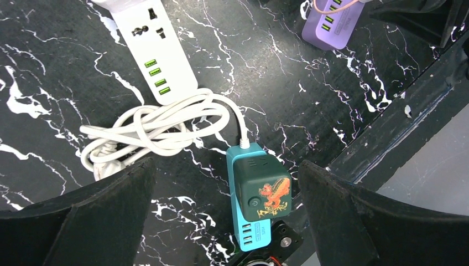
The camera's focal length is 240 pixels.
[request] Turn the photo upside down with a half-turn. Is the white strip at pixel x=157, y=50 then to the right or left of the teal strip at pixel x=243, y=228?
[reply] right
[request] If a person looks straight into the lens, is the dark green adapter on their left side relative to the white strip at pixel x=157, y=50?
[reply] yes
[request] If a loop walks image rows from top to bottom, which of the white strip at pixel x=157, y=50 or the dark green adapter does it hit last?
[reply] the dark green adapter
